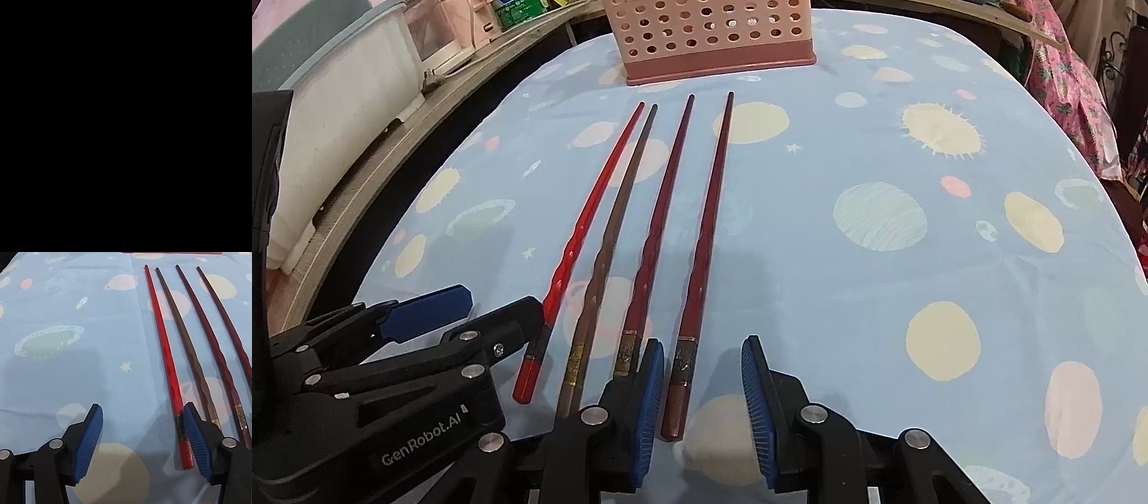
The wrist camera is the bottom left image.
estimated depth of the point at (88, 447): 0.09 m
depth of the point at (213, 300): 0.19 m
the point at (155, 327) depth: 0.17 m
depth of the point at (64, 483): 0.07 m
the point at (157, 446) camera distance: 0.12 m
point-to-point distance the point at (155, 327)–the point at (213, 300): 0.09 m
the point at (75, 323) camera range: 0.18 m
